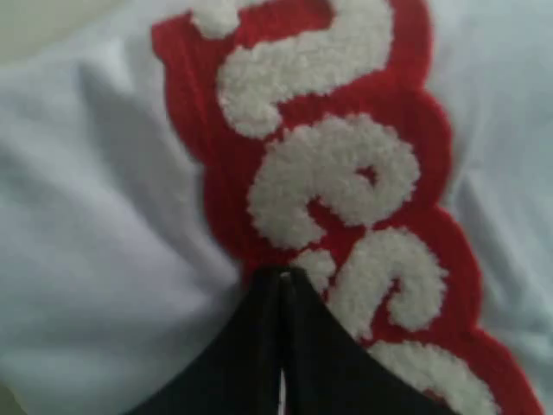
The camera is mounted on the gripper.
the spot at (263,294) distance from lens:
10cm
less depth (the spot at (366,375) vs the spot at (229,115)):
the spot at (366,375)
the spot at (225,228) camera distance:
11cm
